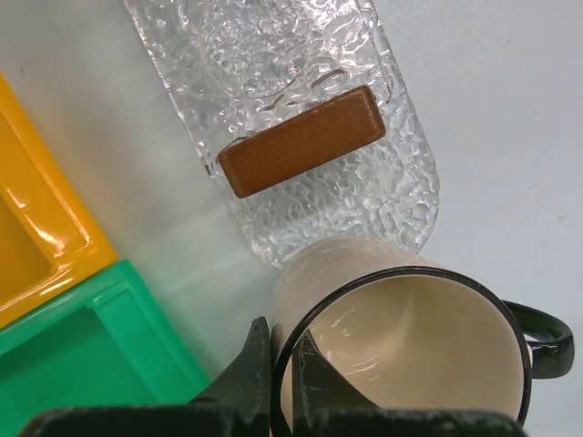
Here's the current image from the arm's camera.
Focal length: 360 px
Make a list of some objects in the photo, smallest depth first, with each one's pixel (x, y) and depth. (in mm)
brown wooden block: [347, 122]; 123 mm
orange plastic tray: [50, 243]; 182 mm
clear textured plastic tray: [232, 70]; 196 mm

